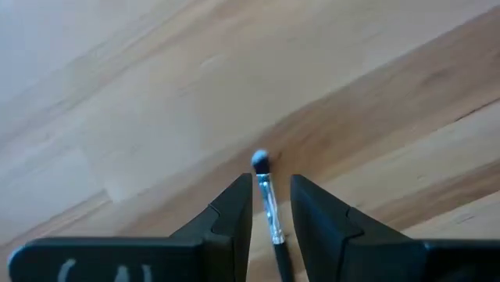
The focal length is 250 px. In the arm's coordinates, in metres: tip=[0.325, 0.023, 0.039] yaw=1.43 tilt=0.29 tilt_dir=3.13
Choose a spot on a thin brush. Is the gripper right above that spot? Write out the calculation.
Thin brush: pixel (261, 164)
Where the gripper would land: (272, 173)
Gap right in the picture ≈ -0.006 m
Gap up in the picture ≈ 0.005 m
Picture right, in the arm's axes = (cos(yaw), sin(yaw)) = (cos(1.43), sin(1.43)) = (0.140, 0.990)
Picture up, in the arm's axes = (-sin(yaw), cos(yaw)) = (-0.990, 0.140)
Move = gap right × picture right + gap up × picture up = -0.006 × (0.140, 0.990) + 0.005 × (-0.990, 0.140) = (-0.006, -0.005) m
Goal = tip + move = (0.325, 0.023) + (-0.006, -0.005) = (0.319, 0.018) m
Length of the move = √((-0.006)² + (-0.005)²) = 0.008 m
Lined up (within 0.02 m)? 0.008 < 0.02, so yes
